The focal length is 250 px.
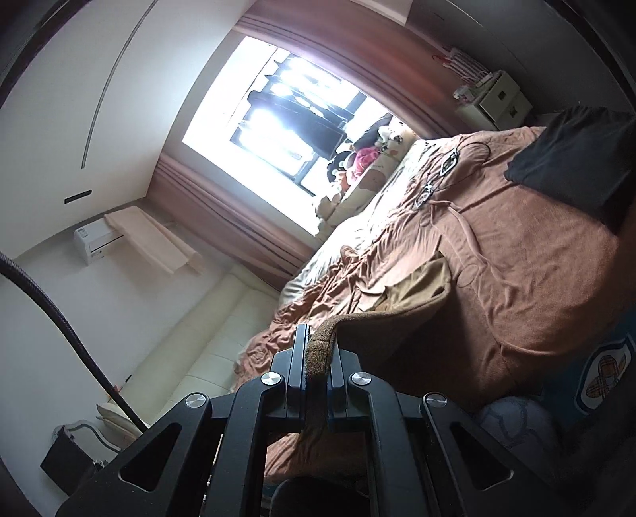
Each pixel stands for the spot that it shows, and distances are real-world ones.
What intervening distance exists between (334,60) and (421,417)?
2094mm

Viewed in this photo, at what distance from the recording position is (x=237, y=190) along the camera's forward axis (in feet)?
6.956

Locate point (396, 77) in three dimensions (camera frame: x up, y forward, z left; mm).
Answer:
(1389, 1358, -595)

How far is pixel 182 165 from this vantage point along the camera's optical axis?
2048 mm

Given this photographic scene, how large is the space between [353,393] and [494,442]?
2.07 inches

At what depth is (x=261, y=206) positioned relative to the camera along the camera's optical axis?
2145 mm

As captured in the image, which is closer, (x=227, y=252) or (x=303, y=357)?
(x=303, y=357)

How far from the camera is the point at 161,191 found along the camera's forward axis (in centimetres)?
208.0

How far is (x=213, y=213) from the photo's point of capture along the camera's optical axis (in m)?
2.101

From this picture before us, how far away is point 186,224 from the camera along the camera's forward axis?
218.5 cm

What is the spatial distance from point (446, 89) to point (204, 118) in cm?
211.8

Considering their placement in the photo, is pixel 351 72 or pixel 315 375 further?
pixel 351 72

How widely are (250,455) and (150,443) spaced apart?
0.103 feet

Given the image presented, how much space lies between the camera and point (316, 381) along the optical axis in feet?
0.298

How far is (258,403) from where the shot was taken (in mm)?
69

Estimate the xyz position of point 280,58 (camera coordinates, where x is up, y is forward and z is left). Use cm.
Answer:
(213.1, 185.7, 34.8)
